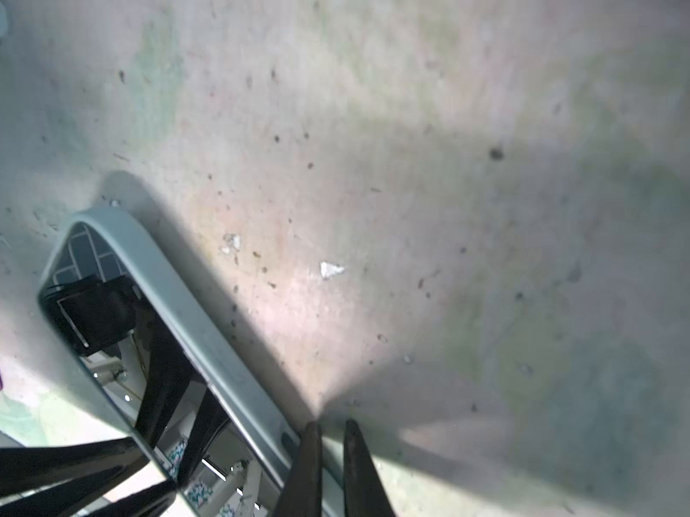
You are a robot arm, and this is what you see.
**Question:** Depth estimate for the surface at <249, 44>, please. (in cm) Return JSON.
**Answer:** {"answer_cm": 7}

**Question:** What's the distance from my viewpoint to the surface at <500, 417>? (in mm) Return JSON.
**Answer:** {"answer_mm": 78}

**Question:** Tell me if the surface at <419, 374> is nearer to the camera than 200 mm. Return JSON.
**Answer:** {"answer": true}

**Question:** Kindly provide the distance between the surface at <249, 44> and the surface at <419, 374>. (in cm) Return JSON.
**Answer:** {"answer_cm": 9}

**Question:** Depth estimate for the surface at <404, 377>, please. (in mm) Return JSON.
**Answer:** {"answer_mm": 83}

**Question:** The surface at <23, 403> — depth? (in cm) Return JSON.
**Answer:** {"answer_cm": 16}

